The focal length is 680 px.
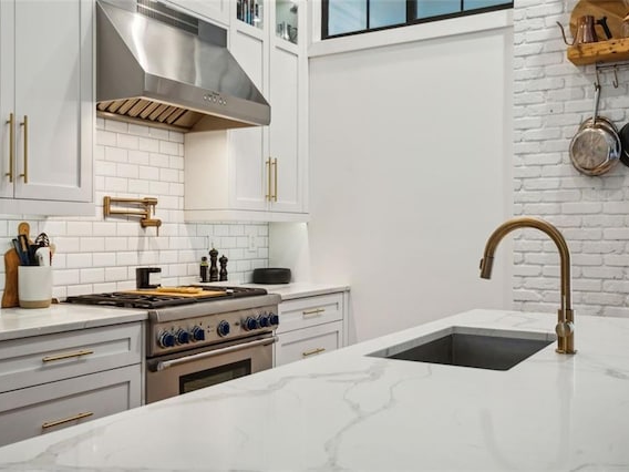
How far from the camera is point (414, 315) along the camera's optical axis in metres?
4.45

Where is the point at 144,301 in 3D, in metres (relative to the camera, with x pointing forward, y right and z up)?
(3.12, -0.78, -0.30)

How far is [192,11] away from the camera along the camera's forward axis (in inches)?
151

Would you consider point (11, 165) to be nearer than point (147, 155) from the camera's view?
Yes

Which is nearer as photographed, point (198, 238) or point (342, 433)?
point (342, 433)

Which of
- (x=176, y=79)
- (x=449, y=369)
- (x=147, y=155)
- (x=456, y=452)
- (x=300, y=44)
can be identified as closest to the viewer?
(x=456, y=452)

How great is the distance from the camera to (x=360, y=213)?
4.69 m

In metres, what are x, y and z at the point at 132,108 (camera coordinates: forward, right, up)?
(3.68, -0.98, 0.69)

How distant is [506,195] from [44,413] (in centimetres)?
282

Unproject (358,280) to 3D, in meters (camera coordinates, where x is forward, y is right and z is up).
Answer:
(4.69, 0.30, -0.31)

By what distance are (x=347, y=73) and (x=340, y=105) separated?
23 cm

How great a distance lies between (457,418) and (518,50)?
3282 millimetres

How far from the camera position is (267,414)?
127 centimetres

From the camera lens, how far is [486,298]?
4.18 metres

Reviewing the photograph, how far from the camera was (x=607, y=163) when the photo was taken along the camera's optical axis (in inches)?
146

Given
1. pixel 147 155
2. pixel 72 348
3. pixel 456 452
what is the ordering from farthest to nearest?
pixel 147 155 → pixel 72 348 → pixel 456 452

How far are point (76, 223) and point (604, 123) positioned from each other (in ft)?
9.51

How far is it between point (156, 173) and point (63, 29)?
114 cm

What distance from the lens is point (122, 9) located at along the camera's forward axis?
3.38m

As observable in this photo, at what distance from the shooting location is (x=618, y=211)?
12.3 feet

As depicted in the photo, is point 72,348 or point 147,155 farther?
point 147,155

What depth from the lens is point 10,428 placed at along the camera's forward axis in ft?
8.13

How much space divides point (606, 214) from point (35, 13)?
306 cm
